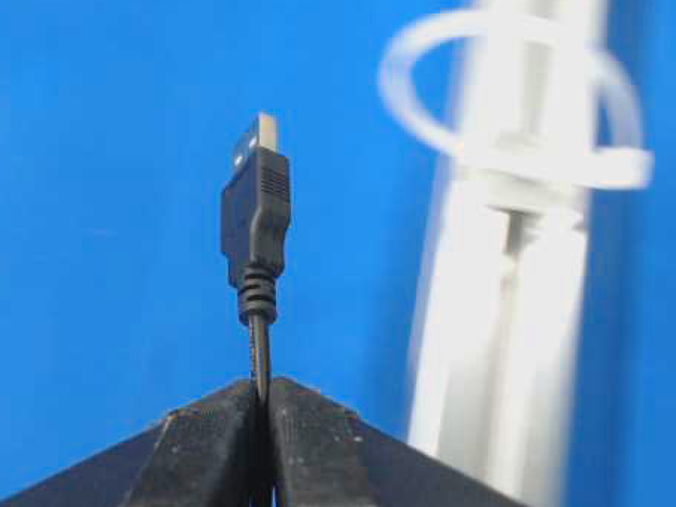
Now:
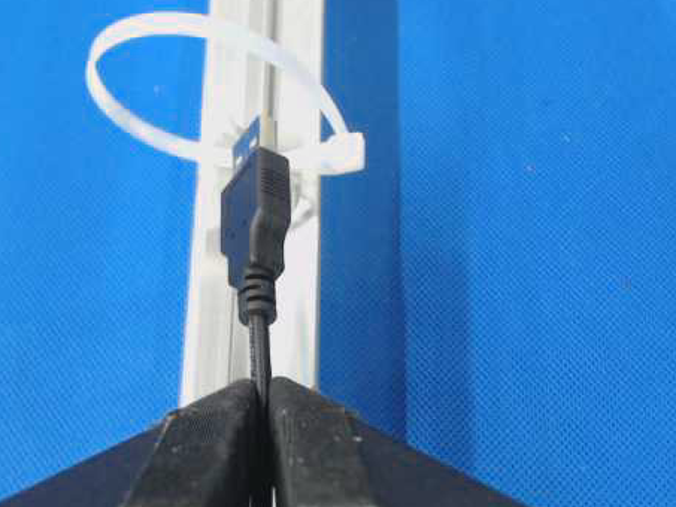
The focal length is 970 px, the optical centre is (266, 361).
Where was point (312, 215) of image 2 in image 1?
[579, 229]
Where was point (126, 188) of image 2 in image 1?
[360, 179]
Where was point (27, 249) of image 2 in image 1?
hidden
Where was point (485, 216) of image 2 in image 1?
out of view
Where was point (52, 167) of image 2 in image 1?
[288, 150]
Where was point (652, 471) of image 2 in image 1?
out of view
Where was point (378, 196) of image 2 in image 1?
[616, 214]
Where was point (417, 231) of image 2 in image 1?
[655, 255]
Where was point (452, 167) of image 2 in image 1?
out of view
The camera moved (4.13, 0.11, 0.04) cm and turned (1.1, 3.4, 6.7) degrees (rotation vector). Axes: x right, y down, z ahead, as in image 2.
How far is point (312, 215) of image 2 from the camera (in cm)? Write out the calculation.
Match in image 1: (579, 229)
Lens distortion: small
With the camera's turn undone = (579, 229) rotated by (-1.1, -3.4, -6.7) degrees = (500, 218)
Disparity in x = 500 − 312 = 188 px
Pixels from centre = 500 − 266 = 234 px
Depth = (focal length × move right − pixels from centre × move ahead) ÷ disparity = (970 × 4.13 − 234 × 0.04) ÷ 188 = (4006.1 − 9.36) ÷ 188 = 3996.74 ÷ 188 = 21.3 cm
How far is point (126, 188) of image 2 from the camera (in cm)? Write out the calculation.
Match in image 1: (360, 179)
Lens distortion: small
With the camera's turn undone = (360, 179) rotated by (-1.1, -3.4, -6.7) degrees = (281, 192)
Disparity in x = 281 − 126 = 155 px
Pixels from centre = 281 − 266 = 15 px
Depth = (focal length × move right − pixels from centre × move ahead) ÷ disparity = (970 × 4.13 − 15 × 0.04) ÷ 155 = (4006.1 − 0.6) ÷ 155 = 4005.5 ÷ 155 = 25.8 cm
